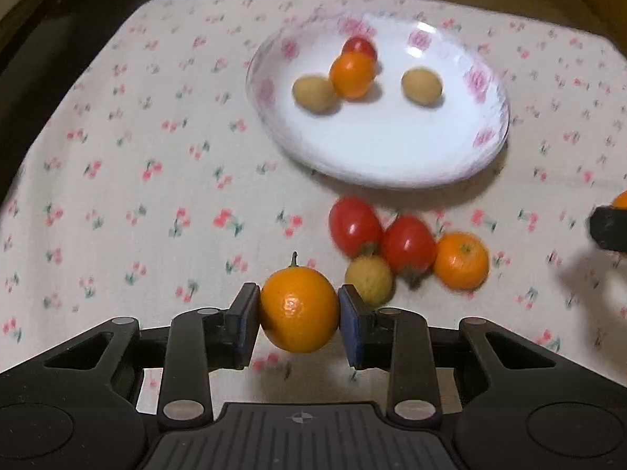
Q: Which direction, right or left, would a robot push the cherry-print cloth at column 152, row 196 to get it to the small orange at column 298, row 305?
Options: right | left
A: right
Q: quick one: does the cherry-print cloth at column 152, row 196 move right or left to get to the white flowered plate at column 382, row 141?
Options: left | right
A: right
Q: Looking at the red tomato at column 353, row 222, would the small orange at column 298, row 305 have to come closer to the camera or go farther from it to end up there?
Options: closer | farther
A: farther
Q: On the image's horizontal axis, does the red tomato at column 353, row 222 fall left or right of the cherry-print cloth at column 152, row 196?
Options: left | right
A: right
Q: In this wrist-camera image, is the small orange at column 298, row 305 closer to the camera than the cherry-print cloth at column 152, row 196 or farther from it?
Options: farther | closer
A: closer
